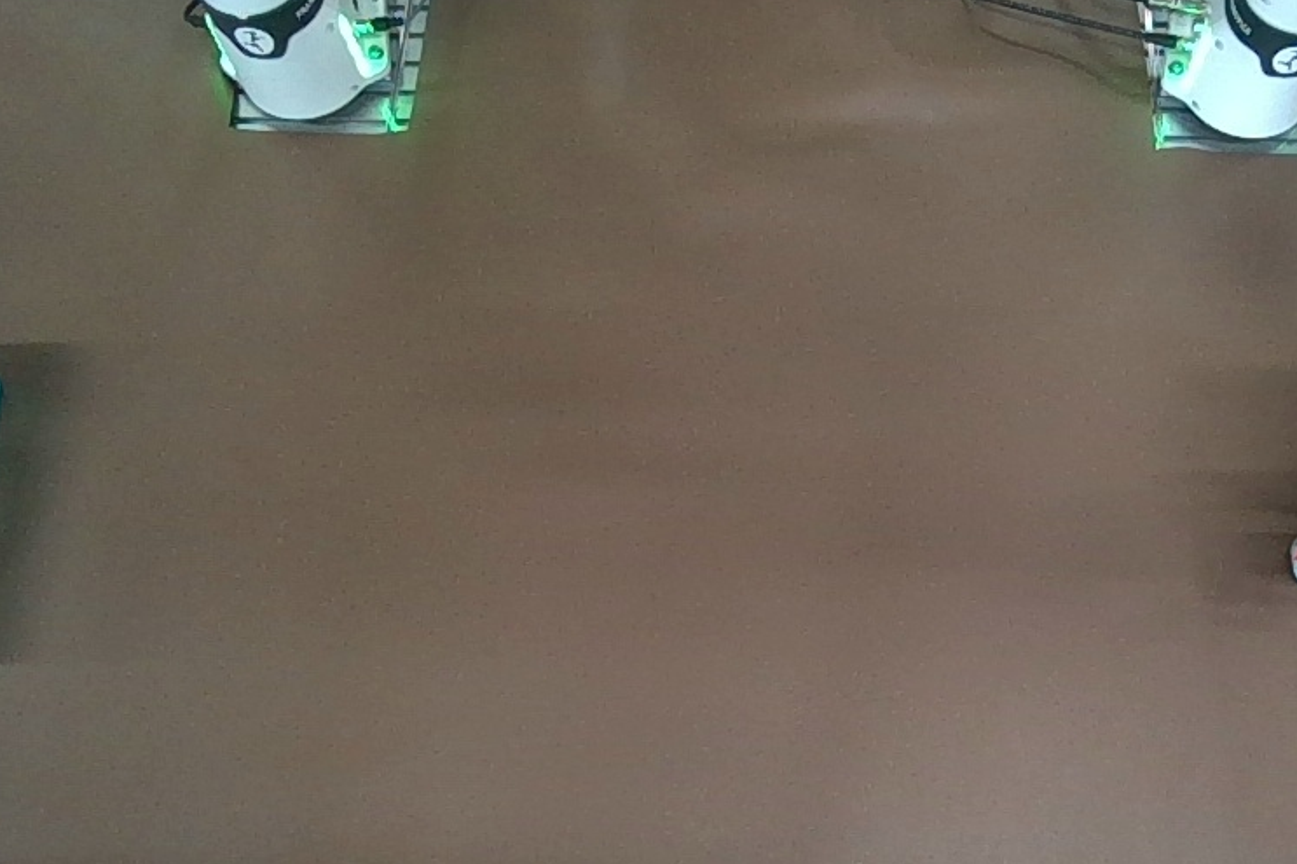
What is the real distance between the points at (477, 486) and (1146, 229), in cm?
74.1
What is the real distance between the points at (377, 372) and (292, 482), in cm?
13.8
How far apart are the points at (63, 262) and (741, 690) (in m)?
0.85
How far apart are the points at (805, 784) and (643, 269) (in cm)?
55.3
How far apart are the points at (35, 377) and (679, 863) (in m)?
0.82
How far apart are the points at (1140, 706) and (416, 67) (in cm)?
102.9
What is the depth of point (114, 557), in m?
1.10
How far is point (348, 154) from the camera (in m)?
1.24
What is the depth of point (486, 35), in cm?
129.1
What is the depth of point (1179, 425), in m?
1.13
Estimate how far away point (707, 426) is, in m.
1.14
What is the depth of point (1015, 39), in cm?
127.5
